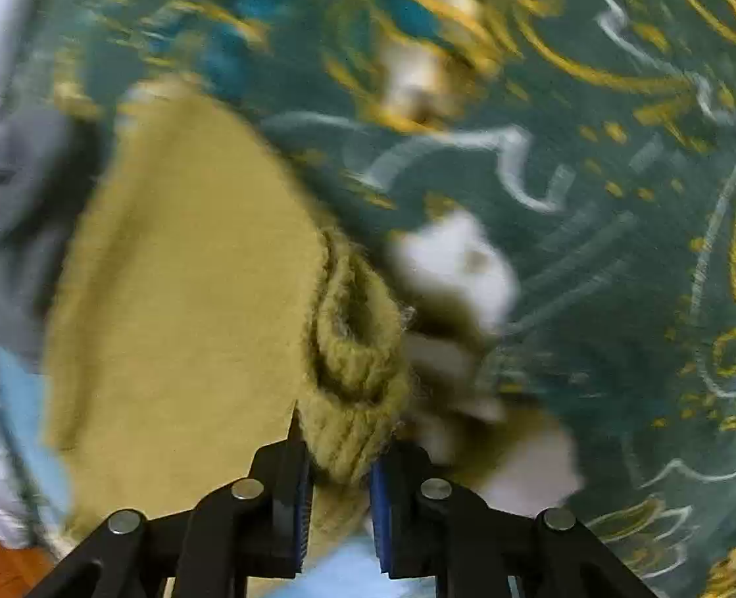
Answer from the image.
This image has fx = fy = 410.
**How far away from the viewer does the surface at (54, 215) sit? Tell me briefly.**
About 208mm.

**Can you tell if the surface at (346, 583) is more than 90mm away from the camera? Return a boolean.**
true

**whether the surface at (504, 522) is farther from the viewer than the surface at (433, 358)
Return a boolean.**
false

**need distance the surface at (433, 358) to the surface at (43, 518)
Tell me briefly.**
Straight line: 925mm.

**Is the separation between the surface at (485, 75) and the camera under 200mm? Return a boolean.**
true

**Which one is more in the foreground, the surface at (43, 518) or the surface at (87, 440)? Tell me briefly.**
The surface at (87, 440) is closer to the camera.

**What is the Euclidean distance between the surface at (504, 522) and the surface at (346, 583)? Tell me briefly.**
Looks like 187mm.

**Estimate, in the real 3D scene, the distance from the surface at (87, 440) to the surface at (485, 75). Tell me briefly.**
roughly 333mm

